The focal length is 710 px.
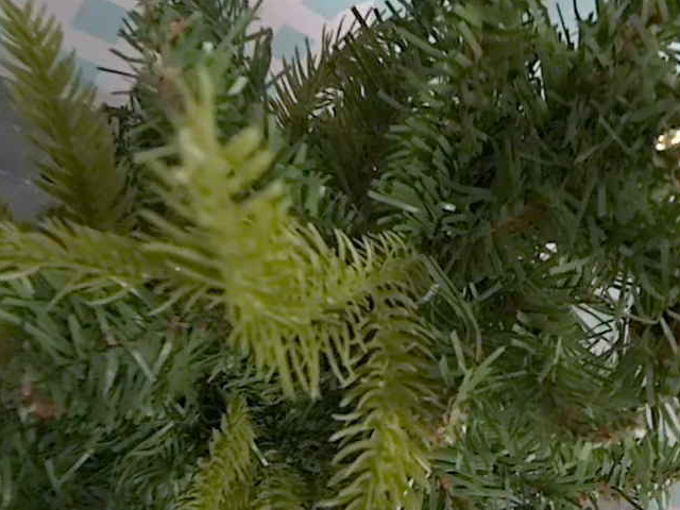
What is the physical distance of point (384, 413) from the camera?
140 millimetres

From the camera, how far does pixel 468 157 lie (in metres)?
0.19

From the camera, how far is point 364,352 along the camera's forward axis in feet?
0.50

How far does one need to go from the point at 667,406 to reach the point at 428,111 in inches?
3.60

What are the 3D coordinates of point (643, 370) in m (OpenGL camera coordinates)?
(0.075, -0.026, -0.164)

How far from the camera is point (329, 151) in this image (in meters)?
0.23

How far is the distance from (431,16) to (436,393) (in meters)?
0.09

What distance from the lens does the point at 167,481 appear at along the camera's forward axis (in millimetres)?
197

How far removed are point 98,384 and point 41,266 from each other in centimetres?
3.8

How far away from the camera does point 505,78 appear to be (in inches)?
7.16

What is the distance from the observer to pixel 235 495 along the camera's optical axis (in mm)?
221

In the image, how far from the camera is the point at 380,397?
142 millimetres

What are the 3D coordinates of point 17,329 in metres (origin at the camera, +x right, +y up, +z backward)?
(-0.063, -0.016, -0.165)

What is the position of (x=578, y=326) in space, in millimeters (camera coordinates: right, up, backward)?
(59, -16, -168)

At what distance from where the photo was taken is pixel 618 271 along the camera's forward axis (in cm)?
16.2
